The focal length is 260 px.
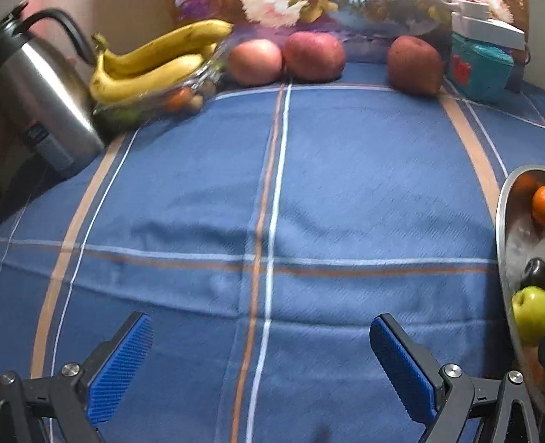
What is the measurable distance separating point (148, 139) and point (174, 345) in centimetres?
25.0

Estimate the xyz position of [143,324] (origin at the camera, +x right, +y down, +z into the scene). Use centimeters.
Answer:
(-5.5, 4.4, 9.6)

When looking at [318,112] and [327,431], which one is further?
[318,112]

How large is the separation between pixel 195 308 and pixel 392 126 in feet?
0.813

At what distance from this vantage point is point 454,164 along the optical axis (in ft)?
0.658

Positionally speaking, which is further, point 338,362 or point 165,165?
point 165,165

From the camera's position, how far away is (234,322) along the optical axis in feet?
0.537

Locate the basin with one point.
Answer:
[504,210]

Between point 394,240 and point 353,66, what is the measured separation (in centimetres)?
27.5

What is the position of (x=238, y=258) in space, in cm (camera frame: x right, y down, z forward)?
(-2.5, 2.7, 18.9)

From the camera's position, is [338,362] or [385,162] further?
[385,162]

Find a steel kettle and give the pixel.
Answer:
(42,107)

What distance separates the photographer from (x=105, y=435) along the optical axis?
0.397ft

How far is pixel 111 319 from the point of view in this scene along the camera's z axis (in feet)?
0.578

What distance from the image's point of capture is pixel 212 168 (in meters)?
0.243

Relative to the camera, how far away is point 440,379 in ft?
0.199

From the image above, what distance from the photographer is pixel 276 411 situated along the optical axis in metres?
0.130

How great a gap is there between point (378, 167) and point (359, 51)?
22.9 centimetres

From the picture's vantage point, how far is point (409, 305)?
0.151 m
